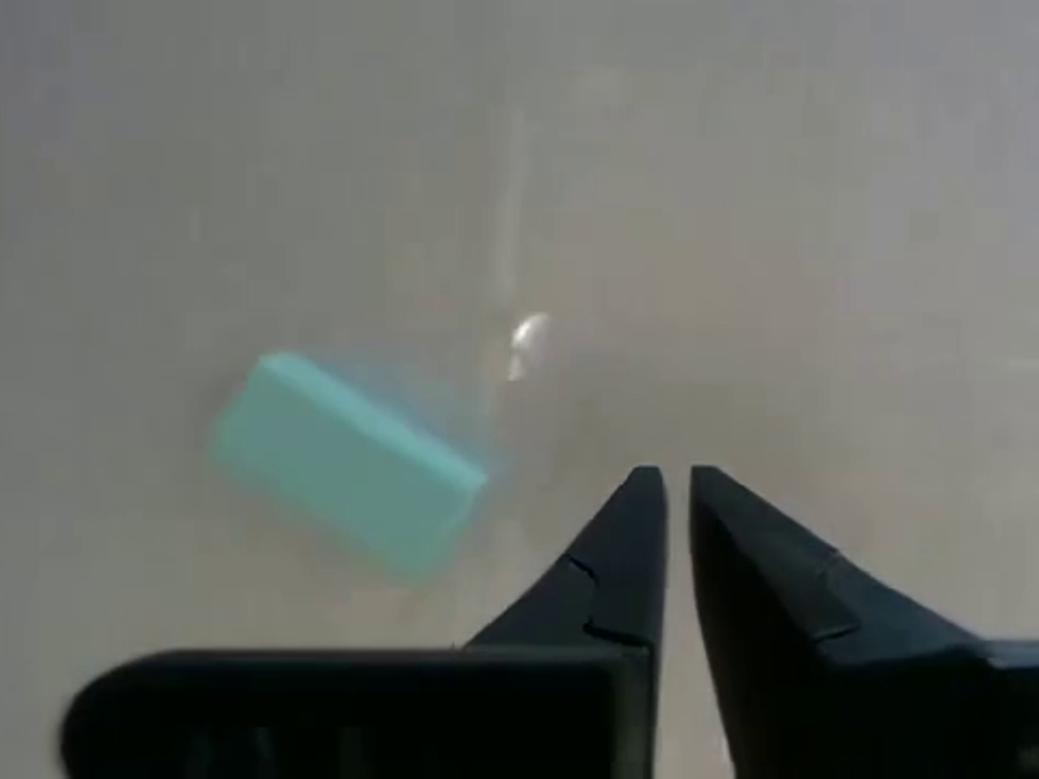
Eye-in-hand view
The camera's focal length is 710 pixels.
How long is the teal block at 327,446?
Approximately 6 centimeters
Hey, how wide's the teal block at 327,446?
Approximately 3 centimeters
